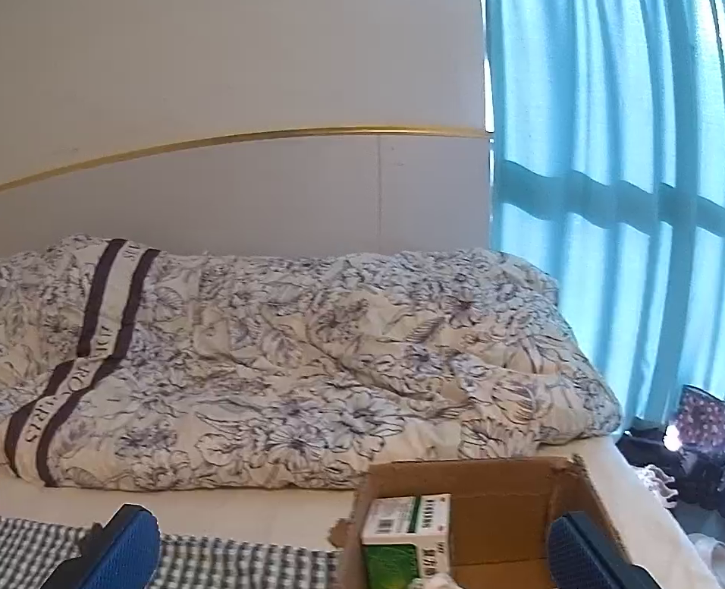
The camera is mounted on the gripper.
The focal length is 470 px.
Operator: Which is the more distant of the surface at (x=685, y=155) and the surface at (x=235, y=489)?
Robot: The surface at (x=685, y=155).
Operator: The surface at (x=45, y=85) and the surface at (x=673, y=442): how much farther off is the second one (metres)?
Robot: 0.29 metres.
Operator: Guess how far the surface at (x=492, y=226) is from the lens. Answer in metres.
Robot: 1.46 metres.
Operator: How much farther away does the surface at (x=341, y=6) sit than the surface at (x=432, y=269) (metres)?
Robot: 0.27 metres.
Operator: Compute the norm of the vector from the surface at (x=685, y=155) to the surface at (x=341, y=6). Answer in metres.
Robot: 1.27 metres.
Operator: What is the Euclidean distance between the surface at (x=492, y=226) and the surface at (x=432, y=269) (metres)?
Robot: 0.58 metres.
